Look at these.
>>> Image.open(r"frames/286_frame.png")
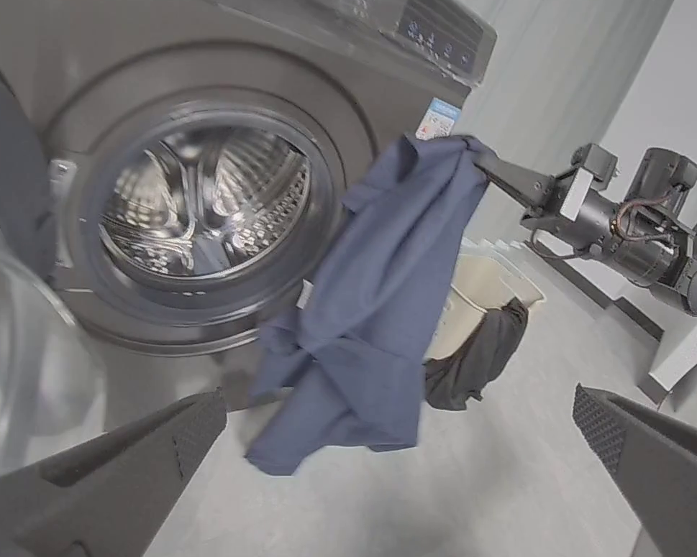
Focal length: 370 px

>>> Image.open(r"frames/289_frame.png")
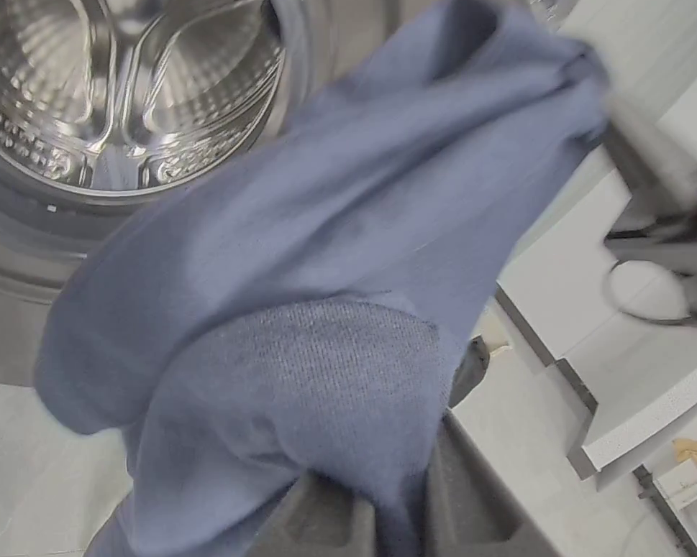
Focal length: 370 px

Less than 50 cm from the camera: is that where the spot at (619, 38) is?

No

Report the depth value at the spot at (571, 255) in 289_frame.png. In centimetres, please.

Approx. 214.6 cm

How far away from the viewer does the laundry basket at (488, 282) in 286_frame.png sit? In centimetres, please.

Approx. 117.5 cm

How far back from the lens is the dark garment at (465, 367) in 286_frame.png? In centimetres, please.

Approx. 85.3 cm

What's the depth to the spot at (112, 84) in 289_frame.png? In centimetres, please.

Approx. 44.5 cm

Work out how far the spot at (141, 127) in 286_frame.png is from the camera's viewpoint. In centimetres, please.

Approx. 32.4 cm

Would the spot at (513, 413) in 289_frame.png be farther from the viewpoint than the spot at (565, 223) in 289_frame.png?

No

